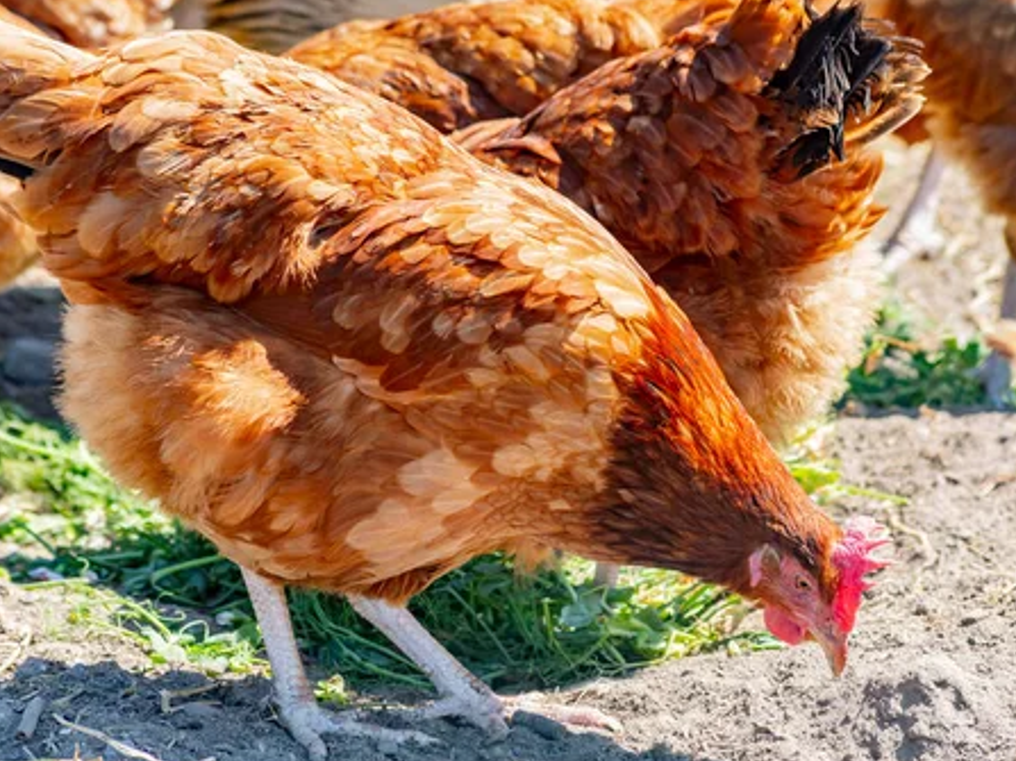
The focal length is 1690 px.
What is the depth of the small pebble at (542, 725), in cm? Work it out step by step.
Edges: (513, 713), (565, 736)
Actual size ≈ 11.8 cm
Apparent size = √((565 - 513)² + (736 - 713)²) = 57 px
Distance = focal length · actual size / apparent size = 1690 · 11.8 / 57 = 349.9 cm
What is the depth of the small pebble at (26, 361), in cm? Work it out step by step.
Edges: (2, 361), (55, 361)
Actual size ≈ 17.3 cm
Apparent size = 55 - 2 = 53 px
Distance = focal length · actual size / apparent size = 1690 · 17.3 / 53 = 551.6 cm
